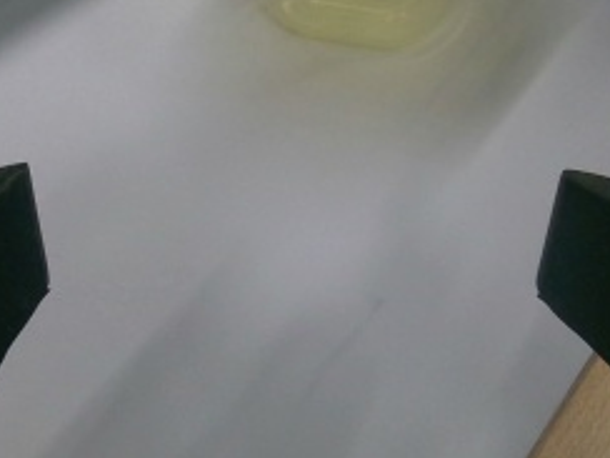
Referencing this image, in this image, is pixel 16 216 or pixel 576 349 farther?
pixel 576 349

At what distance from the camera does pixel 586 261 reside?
0.085 metres

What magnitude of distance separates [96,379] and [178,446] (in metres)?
0.025

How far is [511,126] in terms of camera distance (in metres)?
0.170

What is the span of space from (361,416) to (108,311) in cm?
6.5

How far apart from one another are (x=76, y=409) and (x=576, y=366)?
0.383 feet

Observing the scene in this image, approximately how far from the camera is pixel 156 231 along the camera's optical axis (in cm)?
14.4

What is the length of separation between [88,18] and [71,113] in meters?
0.044

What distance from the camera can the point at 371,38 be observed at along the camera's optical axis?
185 mm

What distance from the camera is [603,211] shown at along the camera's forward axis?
82 mm

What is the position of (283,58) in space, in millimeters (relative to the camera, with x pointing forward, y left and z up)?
(178, 7, 57)

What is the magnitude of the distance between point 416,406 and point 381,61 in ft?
0.359

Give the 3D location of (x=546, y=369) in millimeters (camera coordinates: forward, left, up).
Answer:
(134, -56, -33)

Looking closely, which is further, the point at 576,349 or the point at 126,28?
the point at 126,28

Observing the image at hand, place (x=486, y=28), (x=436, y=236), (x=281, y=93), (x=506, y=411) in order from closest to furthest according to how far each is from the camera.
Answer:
(x=506, y=411) < (x=436, y=236) < (x=281, y=93) < (x=486, y=28)

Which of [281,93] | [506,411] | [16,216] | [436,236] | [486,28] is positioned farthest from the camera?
[486,28]

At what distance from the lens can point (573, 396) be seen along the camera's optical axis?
0.133m

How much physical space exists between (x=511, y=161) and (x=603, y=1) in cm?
8.8

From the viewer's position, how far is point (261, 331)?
13.3 cm

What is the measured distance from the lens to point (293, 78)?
17.4cm

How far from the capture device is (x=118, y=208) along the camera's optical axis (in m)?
0.147

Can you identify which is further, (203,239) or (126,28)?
(126,28)

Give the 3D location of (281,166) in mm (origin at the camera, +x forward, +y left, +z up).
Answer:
(157, 7, 18)
